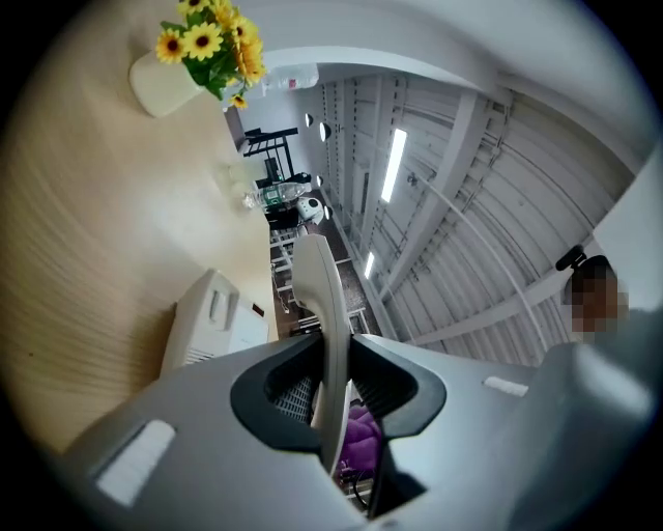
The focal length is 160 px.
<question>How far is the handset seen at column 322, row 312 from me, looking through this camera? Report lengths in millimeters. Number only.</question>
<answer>108</answer>
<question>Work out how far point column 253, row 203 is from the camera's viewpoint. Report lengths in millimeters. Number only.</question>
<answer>499</answer>
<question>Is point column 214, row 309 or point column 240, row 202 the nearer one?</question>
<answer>point column 214, row 309</answer>
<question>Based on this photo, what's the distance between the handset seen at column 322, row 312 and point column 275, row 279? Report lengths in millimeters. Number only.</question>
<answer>3441</answer>
